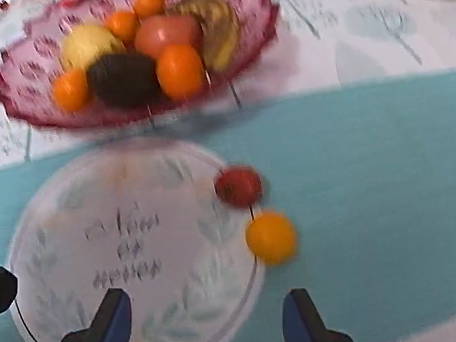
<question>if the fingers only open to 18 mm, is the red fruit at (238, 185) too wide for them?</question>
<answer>Yes</answer>
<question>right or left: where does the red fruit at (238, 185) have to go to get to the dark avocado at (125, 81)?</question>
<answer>Left</answer>
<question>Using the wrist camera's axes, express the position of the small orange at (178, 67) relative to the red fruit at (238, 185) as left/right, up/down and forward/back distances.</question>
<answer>Left: 44 mm, then up: 96 mm, then forward: 36 mm</answer>
